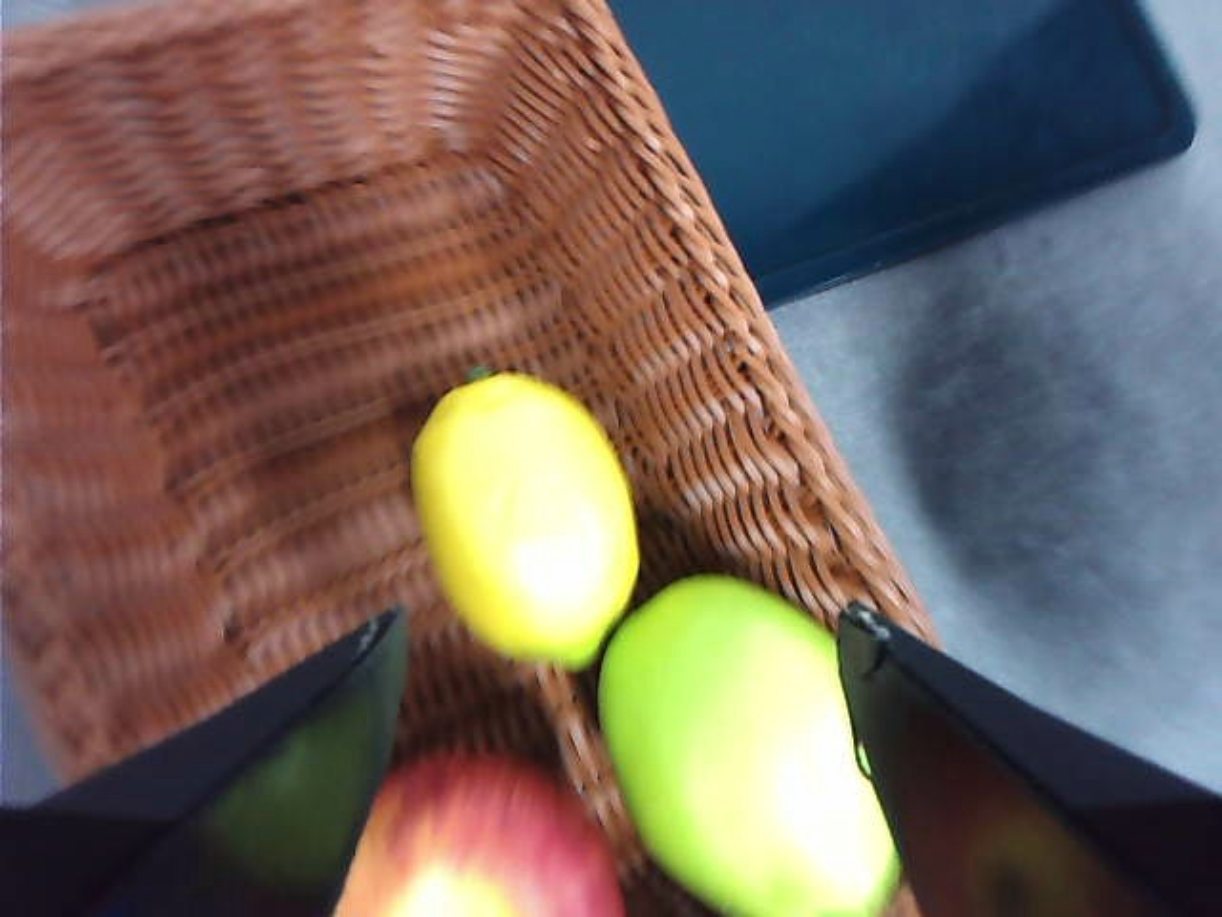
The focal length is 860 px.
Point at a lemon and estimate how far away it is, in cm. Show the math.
Location: (520, 482)
Opposite edges: (482, 379), (578, 667)
Span in the image = sqrt((578 - 482)**2 + (667 - 379)**2) = 304 px
Real span ~ 8.0 cm
Depth = focal length * real span / span in the image = 860 * 8.0 / 304 = 22.6 cm
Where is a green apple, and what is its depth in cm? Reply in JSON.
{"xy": [749, 797], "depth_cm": 10.8}
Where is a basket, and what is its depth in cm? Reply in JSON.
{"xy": [291, 211], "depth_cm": 27.4}
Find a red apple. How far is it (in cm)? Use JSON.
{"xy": [524, 858], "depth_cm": 19.3}
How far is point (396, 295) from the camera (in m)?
0.28
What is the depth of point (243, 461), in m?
0.25
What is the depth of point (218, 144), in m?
0.25
